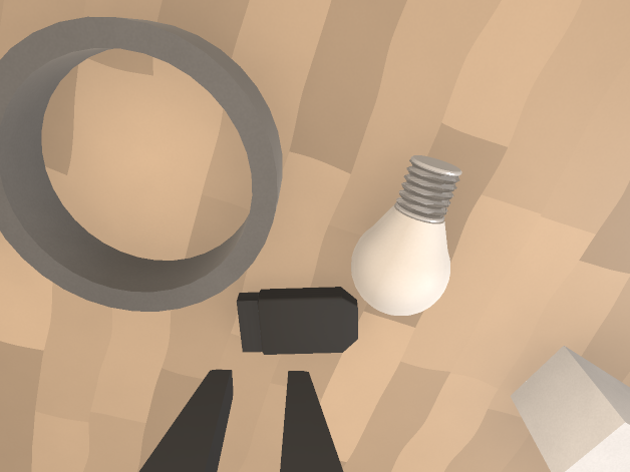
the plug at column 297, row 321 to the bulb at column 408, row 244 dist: 0.057 metres.
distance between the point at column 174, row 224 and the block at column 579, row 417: 0.164 metres.
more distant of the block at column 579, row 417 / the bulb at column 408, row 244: The block.
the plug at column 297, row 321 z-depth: 0.178 metres.
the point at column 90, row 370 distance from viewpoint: 0.199 metres.
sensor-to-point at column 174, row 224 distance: 0.173 metres.
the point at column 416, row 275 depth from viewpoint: 0.144 metres.
